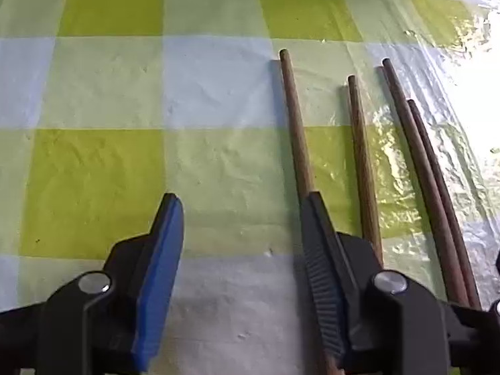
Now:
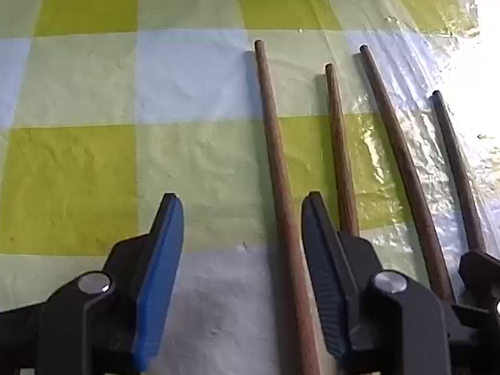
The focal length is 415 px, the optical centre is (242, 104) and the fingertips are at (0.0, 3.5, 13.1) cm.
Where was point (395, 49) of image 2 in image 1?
[414, 62]
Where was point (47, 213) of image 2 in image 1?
[73, 216]
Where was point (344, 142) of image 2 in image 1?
[366, 153]
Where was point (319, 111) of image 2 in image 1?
[342, 122]
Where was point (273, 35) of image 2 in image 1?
[297, 45]
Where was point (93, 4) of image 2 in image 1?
[116, 5]
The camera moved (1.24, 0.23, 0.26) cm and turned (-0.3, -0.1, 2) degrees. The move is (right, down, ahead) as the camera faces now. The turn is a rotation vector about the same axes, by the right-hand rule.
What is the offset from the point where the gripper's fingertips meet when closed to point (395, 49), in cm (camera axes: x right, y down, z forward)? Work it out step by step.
Match in image 1: (414, 62)
Lens distortion: too large to triangulate
Depth: about 22.7 cm
Right of the camera: about 8.9 cm
Down from the camera: about -3.2 cm
Offset = (right, down, depth) - fingertips = (8.9, -3.2, 22.7) - (0.0, 3.5, 13.1) = (8.9, -6.7, 9.6) cm
Is that point where the fingertips would close? no
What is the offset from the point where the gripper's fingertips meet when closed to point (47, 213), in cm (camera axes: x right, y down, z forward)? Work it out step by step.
Match in image 1: (73, 216)
Lens distortion: too large to triangulate
Depth: about 14.1 cm
Right of the camera: about -7.4 cm
Down from the camera: about 4.2 cm
Offset = (right, down, depth) - fingertips = (-7.4, 4.2, 14.1) - (0.0, 3.5, 13.1) = (-7.4, 0.7, 1.0) cm
Is that point where the fingertips would close? no
